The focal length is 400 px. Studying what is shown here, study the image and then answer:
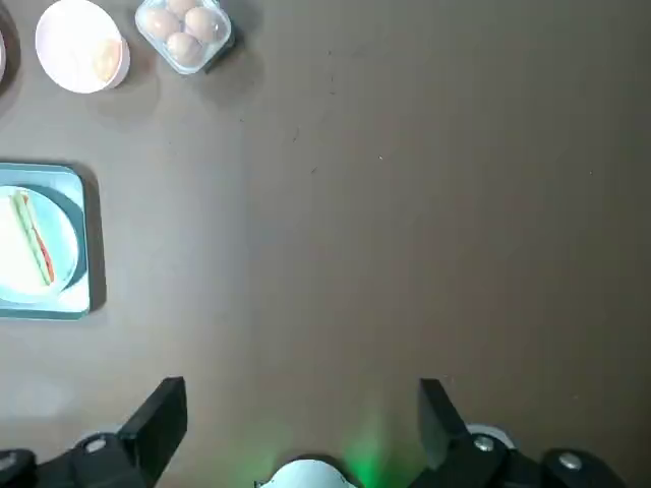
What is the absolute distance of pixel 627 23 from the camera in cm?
55.7

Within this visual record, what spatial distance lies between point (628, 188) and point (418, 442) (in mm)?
539

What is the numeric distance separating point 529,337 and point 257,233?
0.479 metres

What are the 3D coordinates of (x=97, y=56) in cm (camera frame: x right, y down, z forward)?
(-32.3, -26.7, 54.9)

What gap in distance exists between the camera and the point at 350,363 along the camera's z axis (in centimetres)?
66.5

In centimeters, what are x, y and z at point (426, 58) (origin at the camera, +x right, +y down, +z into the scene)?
(14.5, -27.3, 57.0)

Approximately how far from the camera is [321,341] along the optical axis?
0.658 metres

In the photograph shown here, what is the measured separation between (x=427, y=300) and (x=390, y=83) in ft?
1.120

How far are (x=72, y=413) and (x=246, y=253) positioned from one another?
43.3 cm

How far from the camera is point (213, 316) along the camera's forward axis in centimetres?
65.2

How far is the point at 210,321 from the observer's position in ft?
2.144

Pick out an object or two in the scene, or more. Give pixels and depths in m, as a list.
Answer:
- sandwich (31, 239): 0.592 m

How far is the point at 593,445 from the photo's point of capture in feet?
2.261

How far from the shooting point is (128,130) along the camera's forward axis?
595mm

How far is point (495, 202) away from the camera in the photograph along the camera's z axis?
609 mm

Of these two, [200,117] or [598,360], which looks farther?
[598,360]

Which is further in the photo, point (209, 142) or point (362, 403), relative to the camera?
point (362, 403)

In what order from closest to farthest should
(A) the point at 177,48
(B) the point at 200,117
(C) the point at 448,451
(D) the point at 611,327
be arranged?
(C) the point at 448,451, (A) the point at 177,48, (B) the point at 200,117, (D) the point at 611,327
